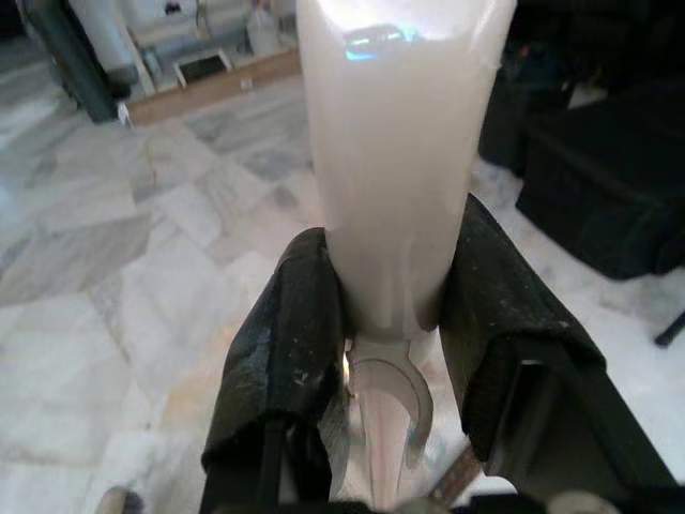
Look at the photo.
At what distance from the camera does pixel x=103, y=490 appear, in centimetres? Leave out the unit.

81.8

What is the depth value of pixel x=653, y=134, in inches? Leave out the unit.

37.3

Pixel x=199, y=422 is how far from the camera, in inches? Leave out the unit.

34.7

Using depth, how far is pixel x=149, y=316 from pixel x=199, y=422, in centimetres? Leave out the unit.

34.1

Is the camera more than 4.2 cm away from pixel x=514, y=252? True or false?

True.

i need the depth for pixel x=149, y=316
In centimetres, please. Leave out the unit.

109.1

